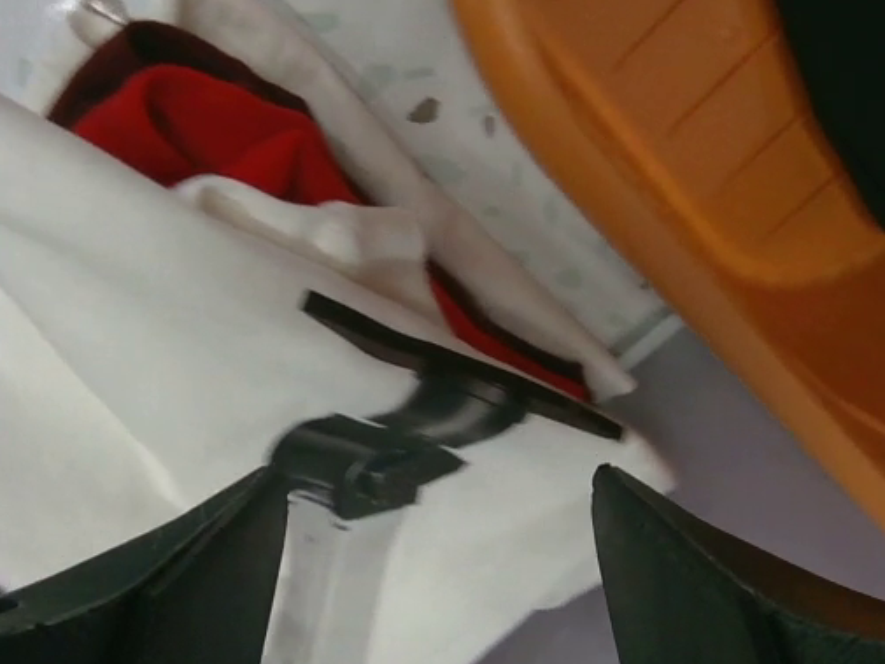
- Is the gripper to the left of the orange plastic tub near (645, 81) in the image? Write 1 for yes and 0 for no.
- 1
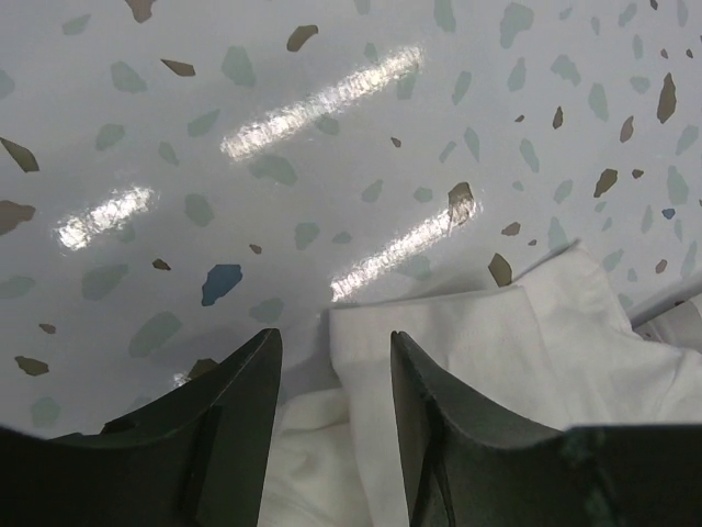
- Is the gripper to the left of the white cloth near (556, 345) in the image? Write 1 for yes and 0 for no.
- 1
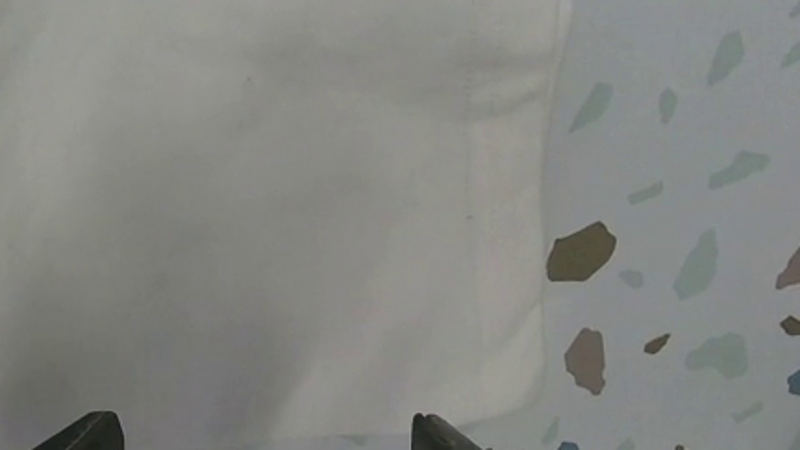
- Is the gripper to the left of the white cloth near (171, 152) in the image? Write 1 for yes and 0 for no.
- 0
